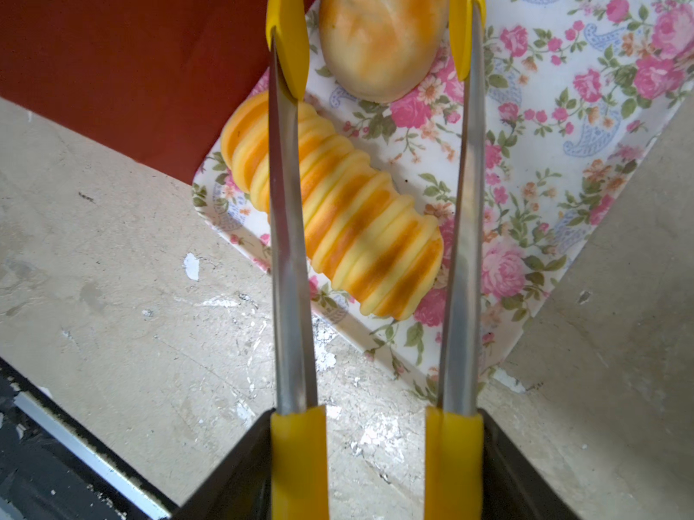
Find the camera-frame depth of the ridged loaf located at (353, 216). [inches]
5.8in from the camera.
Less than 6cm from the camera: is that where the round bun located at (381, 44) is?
No
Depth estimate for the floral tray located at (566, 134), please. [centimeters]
17.1cm.
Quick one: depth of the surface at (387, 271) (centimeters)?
Estimated at 14.7cm.
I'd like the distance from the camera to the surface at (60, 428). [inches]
Somewhere near 8.6in.
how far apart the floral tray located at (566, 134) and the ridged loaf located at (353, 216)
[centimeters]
About 14.6cm apart.
